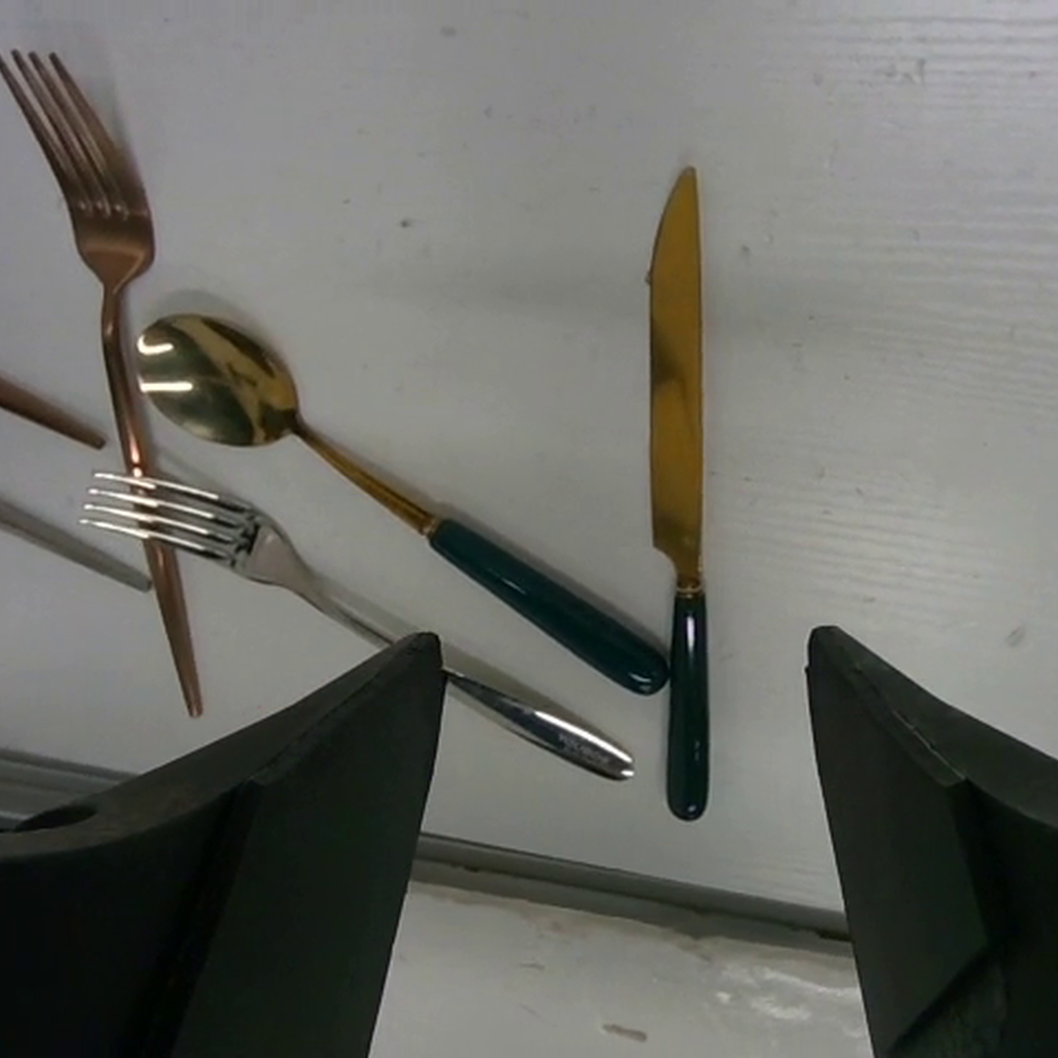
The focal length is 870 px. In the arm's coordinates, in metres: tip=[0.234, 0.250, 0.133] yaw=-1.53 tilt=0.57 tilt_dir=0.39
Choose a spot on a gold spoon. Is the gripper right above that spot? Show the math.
Gold spoon: pixel (206, 373)
Where the gripper would land: (718, 478)
Error right in the picture: about -0.148 m
Error up in the picture: about 0.029 m
Picture right, in the arm's axes = (cos(yaw), sin(yaw)) = (cos(-1.53), sin(-1.53)) = (0.041, -0.999)
Picture up, in the arm's axes = (-sin(yaw), cos(yaw)) = (0.999, 0.041)
Move = error right * picture right + error up * picture up = -0.148 * (0.041, -0.999) + 0.029 * (0.999, 0.041) = (0.023, 0.149) m
New position = tip + move = (0.234, 0.250) + (0.023, 0.149) = (0.257, 0.399) m
Distance to move = sqrt(0.023^2 + 0.149^2) = 0.151 m
Lined up (within 0.02 m)? 0.151 >= 0.02, so no
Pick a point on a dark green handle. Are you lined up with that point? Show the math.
Dark green handle: pixel (618, 651)
Where the gripper would land: (718, 478)
Error right in the picture: about -0.028 m
Error up in the picture: about -0.055 m
Picture right, in the arm's axes = (cos(yaw), sin(yaw)) = (cos(-1.53), sin(-1.53)) = (0.041, -0.999)
Picture up, in the arm's axes = (-sin(yaw), cos(yaw)) = (0.999, 0.041)
Move = error right * picture right + error up * picture up = -0.028 * (0.041, -0.999) + (-0.055) * (0.999, 0.041) = (-0.056, 0.026) m
New position = tip + move = (0.234, 0.250) + (-0.056, 0.026) = (0.178, 0.276) m
Distance to move = sqrt((-0.056)^2 + 0.026^2) = 0.062 m
Lined up (within 0.02 m)? 0.062 >= 0.02, so no
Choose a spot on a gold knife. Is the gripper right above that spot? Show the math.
Gold knife: pixel (677, 318)
Where the gripper would land: (718, 478)
Error right in the picture: about -0.010 m
Error up in the picture: about 0.044 m
Picture right, in the arm's axes = (cos(yaw), sin(yaw)) = (cos(-1.53), sin(-1.53)) = (0.041, -0.999)
Picture up, in the arm's axes = (-sin(yaw), cos(yaw)) = (0.999, 0.041)
Move = error right * picture right + error up * picture up = -0.010 * (0.041, -0.999) + 0.044 * (0.999, 0.041) = (0.044, 0.012) m
New position = tip + move = (0.234, 0.250) + (0.044, 0.012) = (0.278, 0.262) m
Distance to move = sqrt(0.044^2 + 0.012^2) = 0.046 m
Lined up (within 0.02 m)? 0.046 >= 0.02, so no
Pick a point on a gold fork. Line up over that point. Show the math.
Gold fork: pixel (104, 192)
Where the gripper would land: (718, 478)
Error right in the picture: about -0.179 m
Error up in the picture: about 0.079 m
Picture right, in the arm's axes = (cos(yaw), sin(yaw)) = (cos(-1.53), sin(-1.53)) = (0.041, -0.999)
Picture up, in the arm's axes = (-sin(yaw), cos(yaw)) = (0.999, 0.041)
Move = error right * picture right + error up * picture up = -0.179 * (0.041, -0.999) + 0.079 * (0.999, 0.041) = (0.072, 0.182) m
New position = tip + move = (0.234, 0.250) + (0.072, 0.182) = (0.306, 0.432) m
Distance to move = sqrt(0.072^2 + 0.182^2) = 0.196 m
Lined up already (within 0.02 m)? 0.196 >= 0.02, so no
